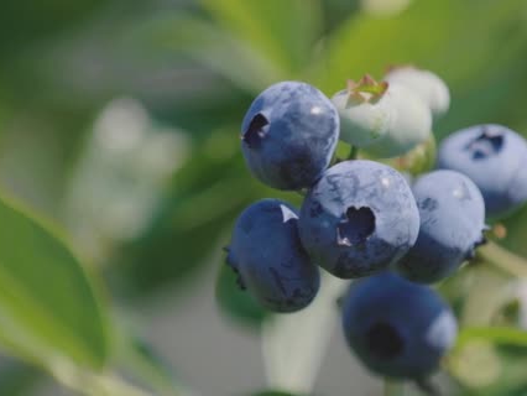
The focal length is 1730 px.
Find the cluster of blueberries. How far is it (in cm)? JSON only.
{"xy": [372, 210], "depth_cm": 21.8}
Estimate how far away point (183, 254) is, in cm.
35.7
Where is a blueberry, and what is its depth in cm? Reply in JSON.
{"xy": [359, 219], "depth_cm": 22.1}
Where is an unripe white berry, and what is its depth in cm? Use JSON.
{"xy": [422, 87], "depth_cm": 24.1}
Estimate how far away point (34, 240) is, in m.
0.27
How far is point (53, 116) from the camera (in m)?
0.41
